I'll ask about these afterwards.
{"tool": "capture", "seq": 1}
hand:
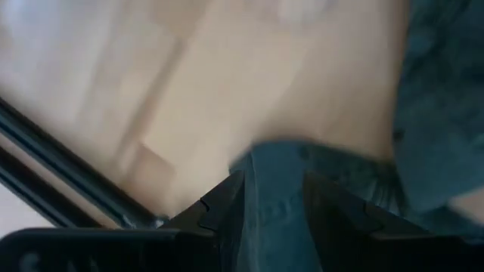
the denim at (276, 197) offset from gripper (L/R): right by 1.6 centimetres
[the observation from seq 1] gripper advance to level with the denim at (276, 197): 7.8 centimetres
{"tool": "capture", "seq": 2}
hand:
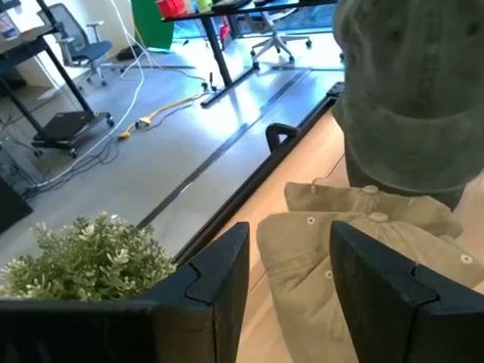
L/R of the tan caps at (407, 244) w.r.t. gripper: right
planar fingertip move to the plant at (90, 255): left by 17.2 centimetres, down by 12.5 centimetres
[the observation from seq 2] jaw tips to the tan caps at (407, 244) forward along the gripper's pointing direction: 14.9 centimetres
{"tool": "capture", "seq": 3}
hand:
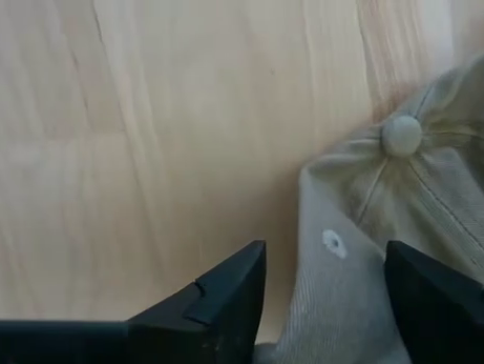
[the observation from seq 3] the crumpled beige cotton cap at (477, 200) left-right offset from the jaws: right by 5.7 centimetres
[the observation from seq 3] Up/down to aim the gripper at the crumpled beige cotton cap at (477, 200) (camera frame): up
